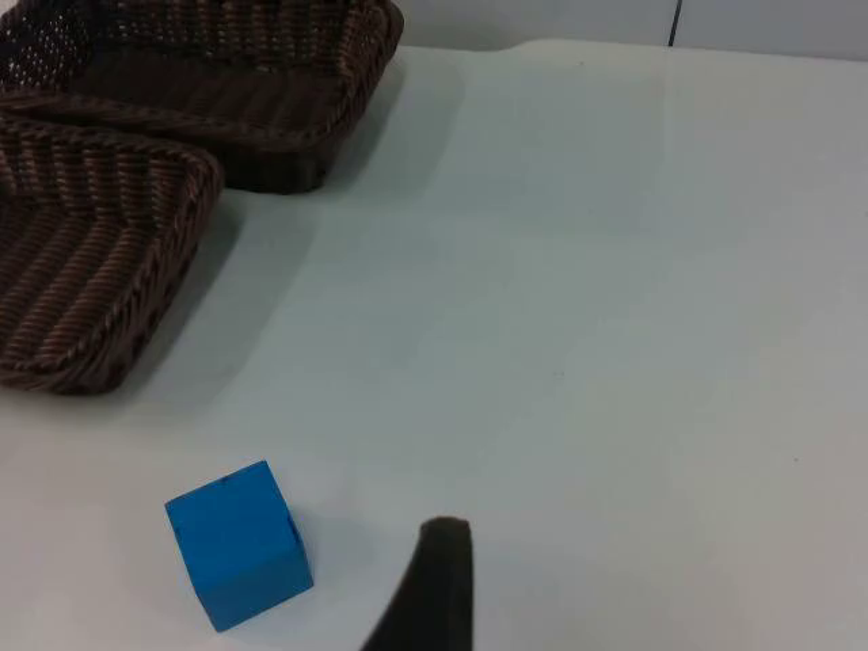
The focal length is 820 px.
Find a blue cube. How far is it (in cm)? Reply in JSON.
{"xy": [236, 535], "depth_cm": 37.3}
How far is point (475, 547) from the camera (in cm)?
41.8
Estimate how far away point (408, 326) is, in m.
0.514
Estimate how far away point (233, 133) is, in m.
0.530
